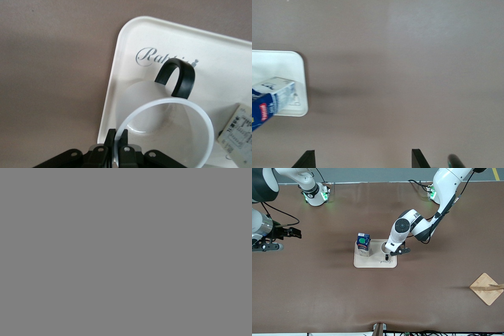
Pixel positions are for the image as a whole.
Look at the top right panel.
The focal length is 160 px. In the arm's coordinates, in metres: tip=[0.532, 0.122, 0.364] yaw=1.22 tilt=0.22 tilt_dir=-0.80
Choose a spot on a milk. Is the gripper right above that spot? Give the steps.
Milk: pixel (261, 107)
Where the gripper would land: (380, 75)
Offset right in the picture ≈ -0.280 m
Offset up in the picture ≈ -0.043 m
Picture right, in the arm's axes = (cos(yaw), sin(yaw)) = (cos(1.22), sin(1.22)) = (0.344, 0.939)
Picture up, in the arm's axes = (-sin(yaw), cos(yaw)) = (-0.939, 0.344)
Move = offset right × picture right + offset up × picture up = -0.280 × (0.344, 0.939) + (-0.043) × (-0.939, 0.344) = (-0.056, -0.278) m
New position = tip + move = (0.532, 0.122) + (-0.056, -0.278) = (0.476, -0.156) m
Distance to move = √((-0.056)² + (-0.278)²) = 0.284 m
Lined up (within 0.02 m)? 0.284 ≥ 0.02, so no
